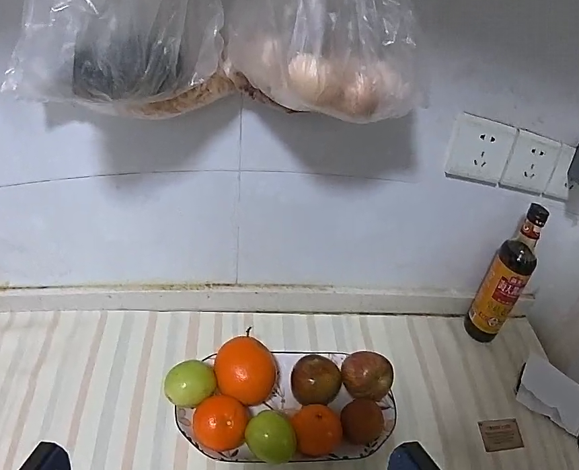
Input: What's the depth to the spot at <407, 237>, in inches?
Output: 22.5 in
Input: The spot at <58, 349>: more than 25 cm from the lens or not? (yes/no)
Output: Yes
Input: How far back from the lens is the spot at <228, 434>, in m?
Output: 0.391 m
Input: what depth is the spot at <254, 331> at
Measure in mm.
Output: 582 mm
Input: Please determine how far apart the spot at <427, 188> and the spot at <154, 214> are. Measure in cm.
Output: 35.4 cm
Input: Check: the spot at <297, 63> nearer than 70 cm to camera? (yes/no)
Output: Yes
